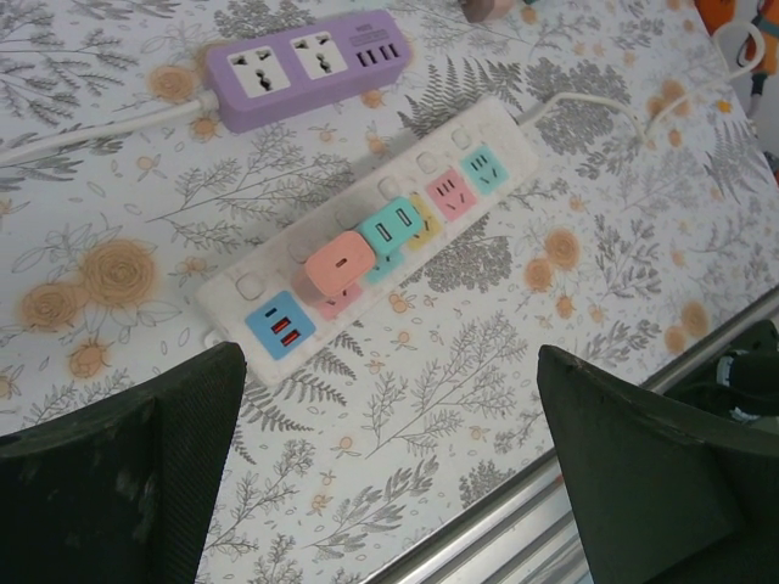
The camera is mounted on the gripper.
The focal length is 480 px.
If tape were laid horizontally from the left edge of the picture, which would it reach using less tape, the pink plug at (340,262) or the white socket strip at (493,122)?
The pink plug.
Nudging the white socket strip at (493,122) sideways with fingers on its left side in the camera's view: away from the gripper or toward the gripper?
Away from the gripper.
